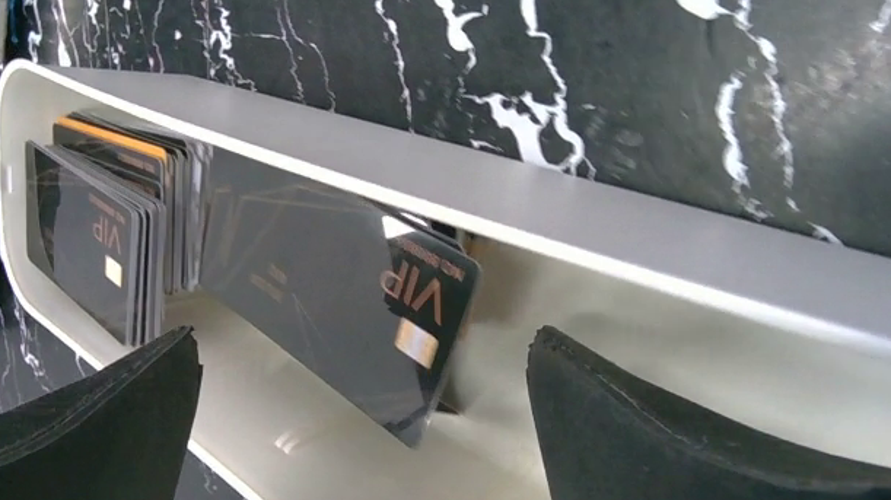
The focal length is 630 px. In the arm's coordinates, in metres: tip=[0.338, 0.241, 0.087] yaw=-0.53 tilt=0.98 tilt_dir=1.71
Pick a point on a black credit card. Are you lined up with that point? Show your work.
Black credit card: pixel (353, 286)
Spot straight below the gripper: (402, 328)
Offset right in the picture ≈ -0.015 m
Offset up in the picture ≈ 0.008 m
Picture right, in the arm's axes = (cos(yaw), sin(yaw)) = (cos(-0.53), sin(-0.53)) = (0.863, -0.506)
Picture up, in the arm's axes = (-sin(yaw), cos(yaw)) = (0.506, 0.863)
Move = offset right × picture right + offset up × picture up = -0.015 × (0.863, -0.506) + 0.008 × (0.506, 0.863) = (-0.009, 0.014) m
Target = tip + move = (0.338, 0.241) + (-0.009, 0.014) = (0.329, 0.255) m
Distance to move = √((-0.009)² + 0.014²) = 0.017 m
Lined up (within 0.02 m)? 0.017 < 0.02, so yes
